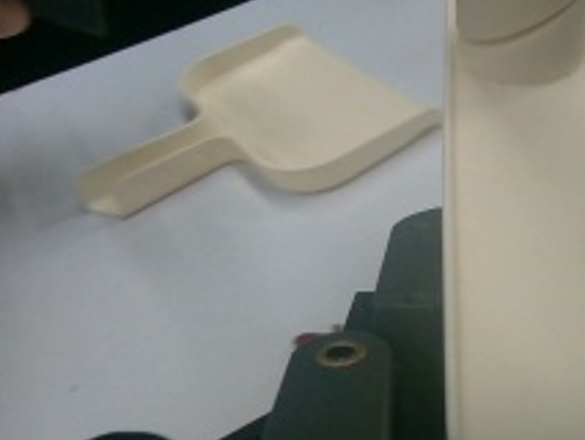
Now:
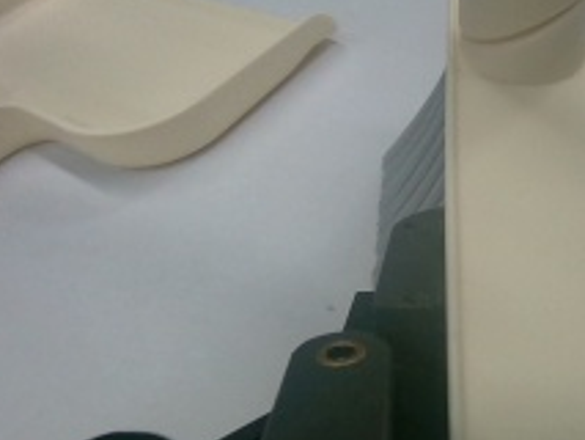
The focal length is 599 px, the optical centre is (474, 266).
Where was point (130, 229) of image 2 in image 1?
[278, 233]
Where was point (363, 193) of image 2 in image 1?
hidden
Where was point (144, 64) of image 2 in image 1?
[316, 120]
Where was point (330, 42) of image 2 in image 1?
[441, 127]
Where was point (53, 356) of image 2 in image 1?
[216, 301]
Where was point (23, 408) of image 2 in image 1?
[194, 327]
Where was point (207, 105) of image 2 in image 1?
[344, 162]
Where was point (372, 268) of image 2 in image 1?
hidden
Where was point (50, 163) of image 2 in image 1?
[243, 178]
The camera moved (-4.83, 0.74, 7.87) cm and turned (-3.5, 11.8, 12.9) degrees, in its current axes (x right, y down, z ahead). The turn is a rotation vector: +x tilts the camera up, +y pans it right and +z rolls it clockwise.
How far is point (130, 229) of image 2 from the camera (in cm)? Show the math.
Same point in image 1: (278, 233)
Lens distortion: small
With the camera's turn undone = (278, 233) rotated by (3.5, -11.8, -12.9) degrees = (122, 255)
Parallax in y = 255 − 229 = 26 px
Pixels from centre = 255 − 266 = -11 px
Depth = (focal length × move down − pixels from centre × move ahead) / parallax = (599 × 0.74 − (-11) × 7.87) / 26 = (443.26 − (-86.57)) / 26 = 529.83 / 26 = 20.4 cm
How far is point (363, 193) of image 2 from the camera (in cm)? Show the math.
Same point in image 1: hidden, so can't triangulate
Estimated depth ≈ 19.6 cm
